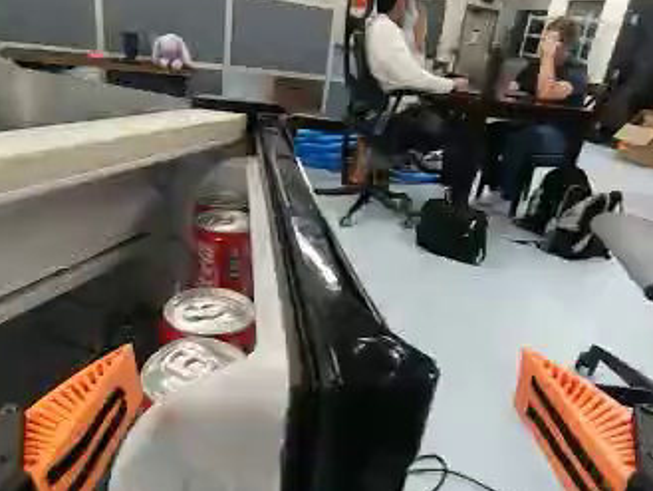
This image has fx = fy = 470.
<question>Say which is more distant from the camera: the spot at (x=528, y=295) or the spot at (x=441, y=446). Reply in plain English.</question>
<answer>The spot at (x=528, y=295) lies farther out.</answer>
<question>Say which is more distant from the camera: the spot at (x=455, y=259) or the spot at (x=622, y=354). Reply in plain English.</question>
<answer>The spot at (x=455, y=259) lies farther out.</answer>
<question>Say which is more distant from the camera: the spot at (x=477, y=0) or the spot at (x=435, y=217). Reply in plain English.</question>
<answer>The spot at (x=477, y=0) lies farther out.</answer>
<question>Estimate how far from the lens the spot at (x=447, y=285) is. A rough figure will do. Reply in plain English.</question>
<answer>I'd say 7 ft.</answer>
